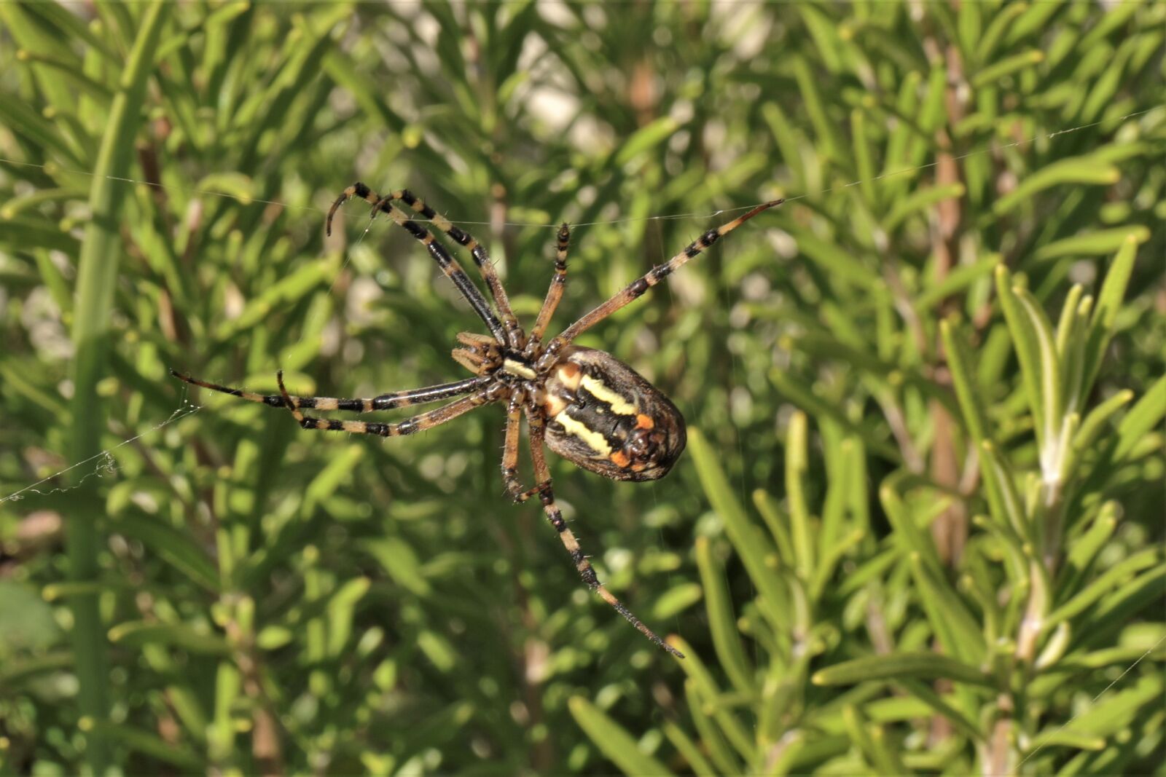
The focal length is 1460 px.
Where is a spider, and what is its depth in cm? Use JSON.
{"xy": [530, 382], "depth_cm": 12.8}
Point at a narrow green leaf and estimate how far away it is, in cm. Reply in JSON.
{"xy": [742, 531], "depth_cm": 10.7}
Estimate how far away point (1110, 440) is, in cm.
10.0
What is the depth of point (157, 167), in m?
0.113
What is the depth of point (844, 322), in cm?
12.2
